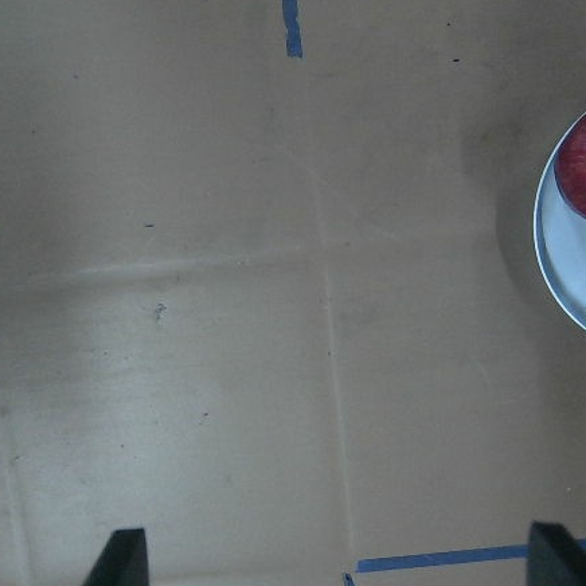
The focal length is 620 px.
<question>Which way should I jog the tool to line it up with the plate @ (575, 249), left or right?</question>
<answer>Right</answer>
<question>How far ahead of the fingertips, in the direction they point, is the plate?</question>
<answer>11.2 inches</answer>
<question>As the gripper's camera sees it, which way, up or down, to aim at the plate?</question>
<answer>Up</answer>
